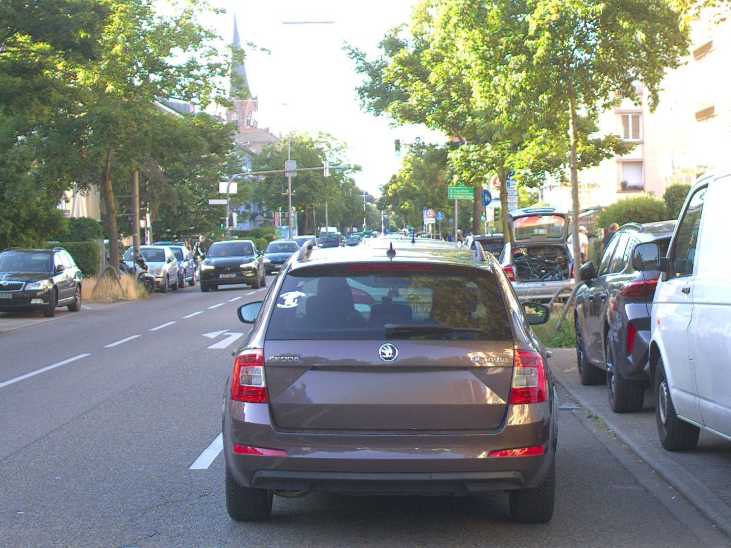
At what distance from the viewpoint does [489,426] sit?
26.6ft

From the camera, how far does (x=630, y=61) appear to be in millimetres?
25460

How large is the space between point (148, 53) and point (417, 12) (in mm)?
11445

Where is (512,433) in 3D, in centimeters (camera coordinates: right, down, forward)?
(69, 75, 810)

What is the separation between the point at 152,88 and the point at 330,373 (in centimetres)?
3828

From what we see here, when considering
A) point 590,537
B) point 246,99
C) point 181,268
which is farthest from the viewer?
point 181,268

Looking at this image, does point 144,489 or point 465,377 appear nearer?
point 465,377

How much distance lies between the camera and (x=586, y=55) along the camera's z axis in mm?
24752

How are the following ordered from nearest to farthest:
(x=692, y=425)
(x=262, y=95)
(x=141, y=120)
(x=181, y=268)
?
1. (x=692, y=425)
2. (x=141, y=120)
3. (x=262, y=95)
4. (x=181, y=268)

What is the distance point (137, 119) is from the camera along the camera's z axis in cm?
4342

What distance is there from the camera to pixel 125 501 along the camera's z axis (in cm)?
990

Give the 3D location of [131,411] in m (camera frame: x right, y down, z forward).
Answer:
(-2.02, 1.18, 14.89)

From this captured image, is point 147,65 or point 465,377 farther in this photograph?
point 147,65

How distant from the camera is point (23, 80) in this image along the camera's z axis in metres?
32.7

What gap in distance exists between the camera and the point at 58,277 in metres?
36.7

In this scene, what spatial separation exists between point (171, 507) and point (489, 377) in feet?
8.27

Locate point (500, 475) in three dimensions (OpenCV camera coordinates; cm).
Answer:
(64, 94, 807)

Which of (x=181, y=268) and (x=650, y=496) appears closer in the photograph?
(x=650, y=496)

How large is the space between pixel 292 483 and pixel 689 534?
2238mm

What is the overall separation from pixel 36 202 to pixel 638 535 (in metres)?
44.3

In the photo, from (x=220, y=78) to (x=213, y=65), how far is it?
181cm

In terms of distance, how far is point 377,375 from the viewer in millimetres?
7855

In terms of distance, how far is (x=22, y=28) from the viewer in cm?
2900
